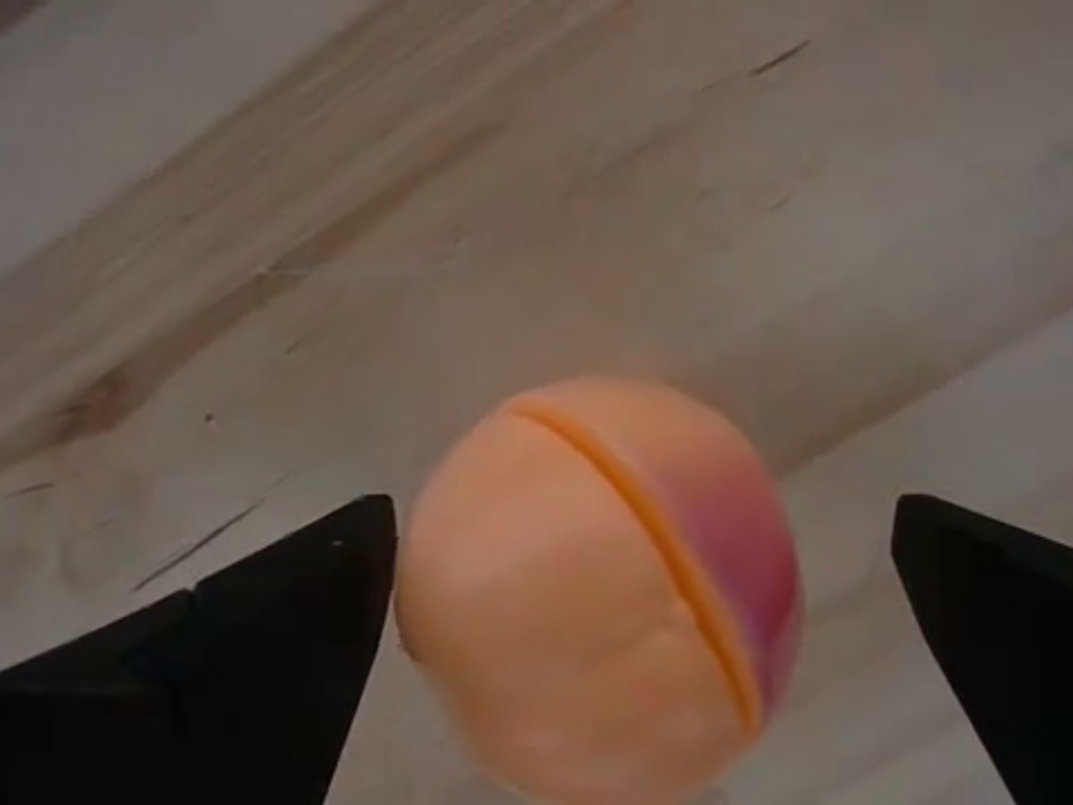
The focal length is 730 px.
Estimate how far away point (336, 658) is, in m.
0.09
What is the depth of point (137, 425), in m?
0.12
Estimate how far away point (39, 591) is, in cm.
12.2
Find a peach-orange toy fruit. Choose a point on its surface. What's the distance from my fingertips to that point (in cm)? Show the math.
Where the fingertips would meet: at (650, 536), depth ≈ 11.0 cm
Peach-orange toy fruit: at (602, 589), depth ≈ 9.8 cm
Ahead = object depth − fingertip depth = 9.8 − 11.0 = -1.2 cm
Right of the fingertips ≈ -0.8 cm
Down from the fingertips ≈ 0.5 cm
Total distance = √(ahead² + right² + down²) = √((-1.2)² + (-0.8)² + 0.5²) = 1.5 cm
